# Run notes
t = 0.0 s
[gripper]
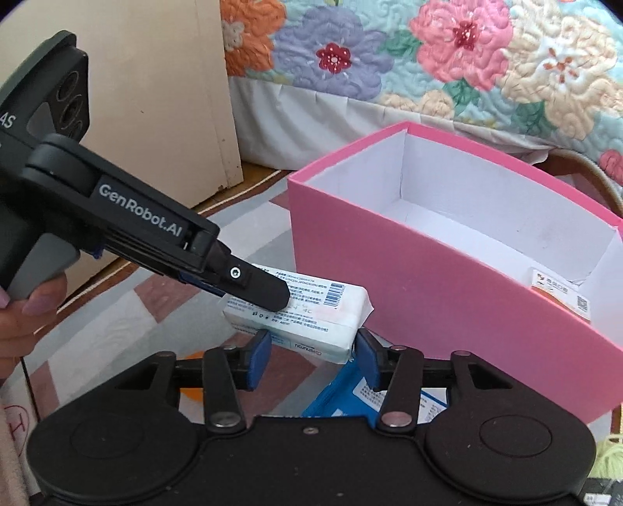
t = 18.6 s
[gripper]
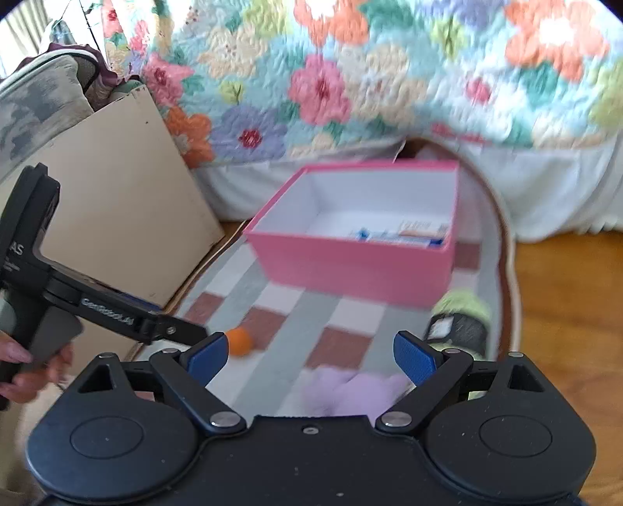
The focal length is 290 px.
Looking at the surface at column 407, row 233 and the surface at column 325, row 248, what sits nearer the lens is the surface at column 325, row 248.
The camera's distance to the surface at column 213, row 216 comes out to 0.622 metres.
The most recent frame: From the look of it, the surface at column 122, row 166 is 0.412 metres from the camera.
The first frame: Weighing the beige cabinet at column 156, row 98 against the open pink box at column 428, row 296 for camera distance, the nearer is the open pink box.
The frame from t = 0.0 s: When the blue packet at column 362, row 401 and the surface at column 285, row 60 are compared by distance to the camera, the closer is the blue packet at column 362, row 401.
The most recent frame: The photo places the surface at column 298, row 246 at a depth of 0.378 metres.
